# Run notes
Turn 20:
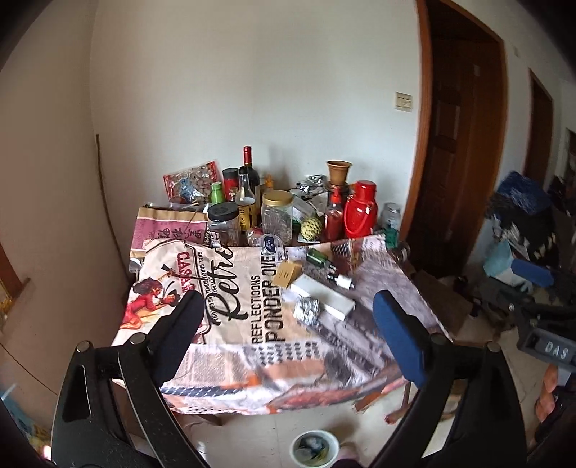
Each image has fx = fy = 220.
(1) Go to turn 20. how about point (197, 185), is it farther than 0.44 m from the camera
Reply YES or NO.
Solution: YES
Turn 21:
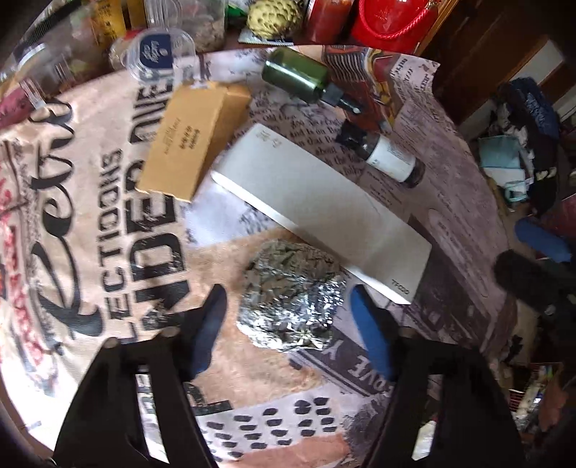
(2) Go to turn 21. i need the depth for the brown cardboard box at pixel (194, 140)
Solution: approximately 0.112 m
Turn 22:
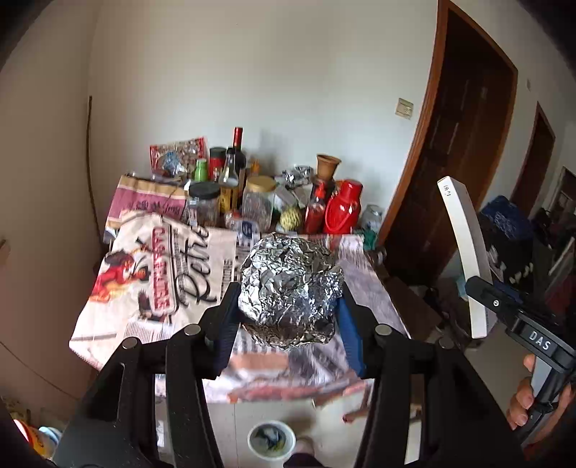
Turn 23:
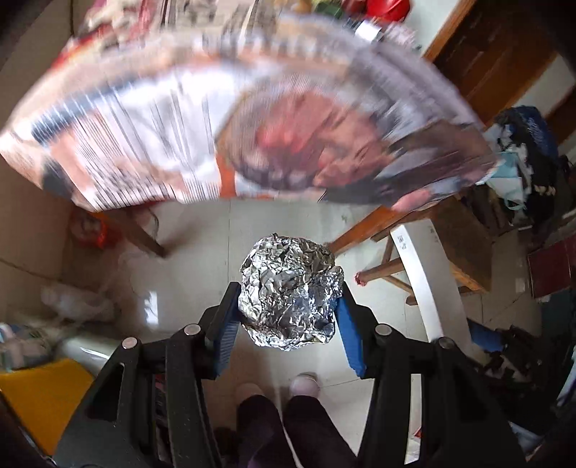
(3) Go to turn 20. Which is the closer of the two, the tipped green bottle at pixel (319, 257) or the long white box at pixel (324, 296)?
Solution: the long white box
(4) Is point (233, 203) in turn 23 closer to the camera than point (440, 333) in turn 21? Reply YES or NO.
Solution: NO
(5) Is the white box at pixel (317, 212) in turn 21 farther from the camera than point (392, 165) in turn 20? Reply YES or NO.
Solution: NO
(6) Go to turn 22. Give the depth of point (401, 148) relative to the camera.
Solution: approximately 0.893 m
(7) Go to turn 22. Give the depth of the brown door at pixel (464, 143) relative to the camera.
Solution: approximately 1.169 m
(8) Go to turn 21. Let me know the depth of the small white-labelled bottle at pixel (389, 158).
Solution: approximately 0.148 m
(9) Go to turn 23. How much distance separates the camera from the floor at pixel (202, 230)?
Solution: approximately 0.813 m
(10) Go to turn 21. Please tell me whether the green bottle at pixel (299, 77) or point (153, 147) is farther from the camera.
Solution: the green bottle at pixel (299, 77)
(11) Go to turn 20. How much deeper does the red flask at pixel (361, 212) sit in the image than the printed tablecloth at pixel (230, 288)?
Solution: approximately 0.102 m
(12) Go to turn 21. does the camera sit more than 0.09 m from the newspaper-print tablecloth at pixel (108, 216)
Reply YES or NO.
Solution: YES
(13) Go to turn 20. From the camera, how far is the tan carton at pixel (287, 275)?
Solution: approximately 0.528 m
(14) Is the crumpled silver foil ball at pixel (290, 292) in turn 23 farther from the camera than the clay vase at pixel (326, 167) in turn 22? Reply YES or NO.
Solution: NO
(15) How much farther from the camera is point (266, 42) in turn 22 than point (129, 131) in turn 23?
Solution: 0.429 m
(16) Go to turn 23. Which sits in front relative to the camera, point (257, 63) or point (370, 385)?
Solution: point (257, 63)
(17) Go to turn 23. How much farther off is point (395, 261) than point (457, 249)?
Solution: approximately 0.156 m
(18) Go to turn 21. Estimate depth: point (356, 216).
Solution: approximately 0.131 m
